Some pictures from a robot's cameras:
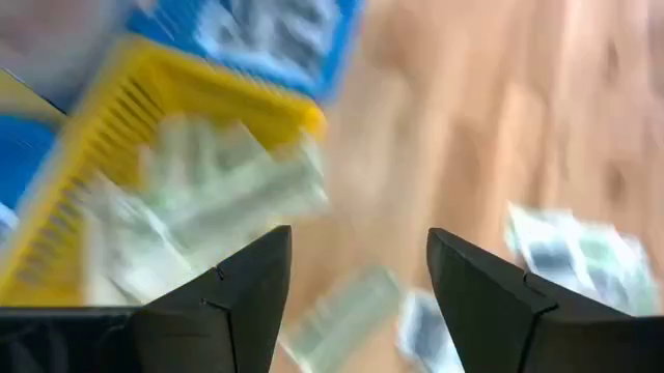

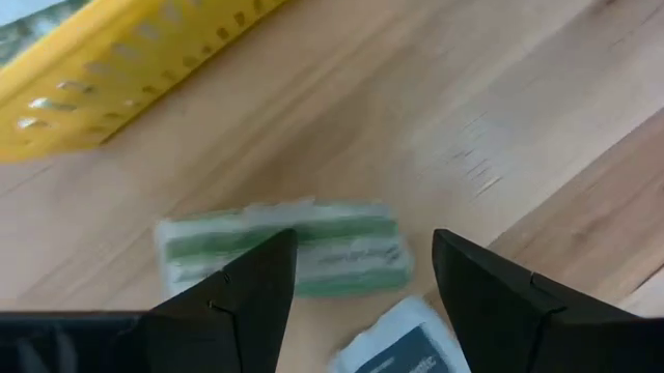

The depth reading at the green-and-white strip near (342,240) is 0.112 m.
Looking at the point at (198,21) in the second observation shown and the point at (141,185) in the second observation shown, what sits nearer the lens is the point at (198,21) in the second observation shown.
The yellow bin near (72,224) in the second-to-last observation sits 0.175 m from the camera.
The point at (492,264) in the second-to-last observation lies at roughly 0.077 m from the camera.
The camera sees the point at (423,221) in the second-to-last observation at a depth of 0.245 m.
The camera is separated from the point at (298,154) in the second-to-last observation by 0.182 m.
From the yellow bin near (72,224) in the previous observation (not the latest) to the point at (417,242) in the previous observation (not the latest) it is 0.209 m.
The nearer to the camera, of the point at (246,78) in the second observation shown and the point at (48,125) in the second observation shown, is the point at (48,125) in the second observation shown.
